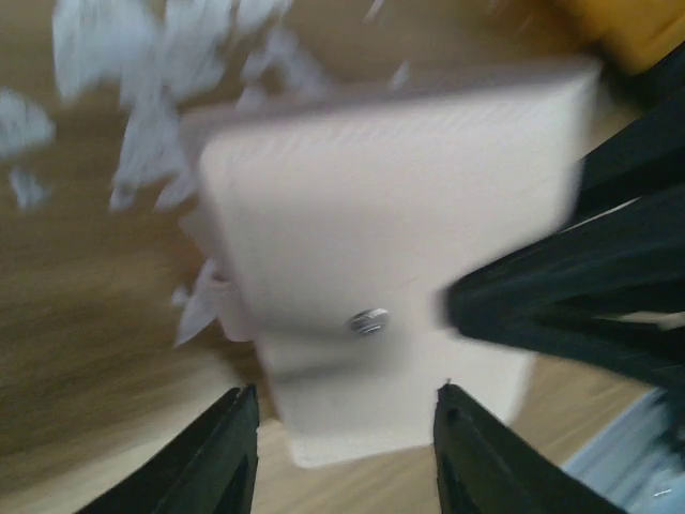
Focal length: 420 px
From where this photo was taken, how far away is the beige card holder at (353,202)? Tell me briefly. Depth: 0.082 m.
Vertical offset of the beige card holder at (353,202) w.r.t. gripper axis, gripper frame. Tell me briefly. The beige card holder at (353,202) is 0.047 m up.
